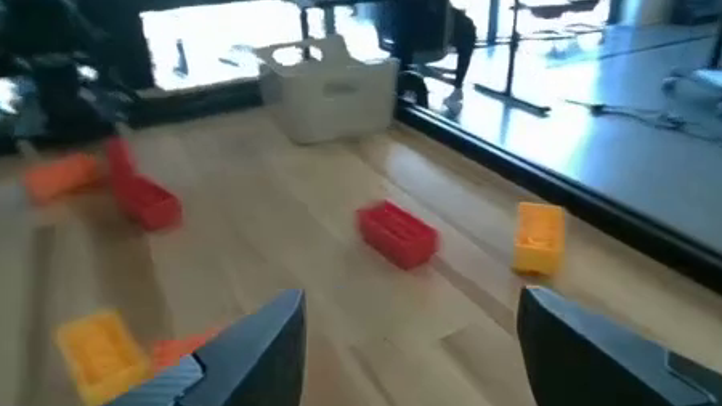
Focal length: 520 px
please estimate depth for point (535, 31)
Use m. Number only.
4.54
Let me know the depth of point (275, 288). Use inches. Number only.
14
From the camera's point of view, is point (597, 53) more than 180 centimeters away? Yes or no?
yes
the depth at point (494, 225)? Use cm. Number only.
42
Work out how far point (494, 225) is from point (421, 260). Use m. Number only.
0.08
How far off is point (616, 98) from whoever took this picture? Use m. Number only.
3.33
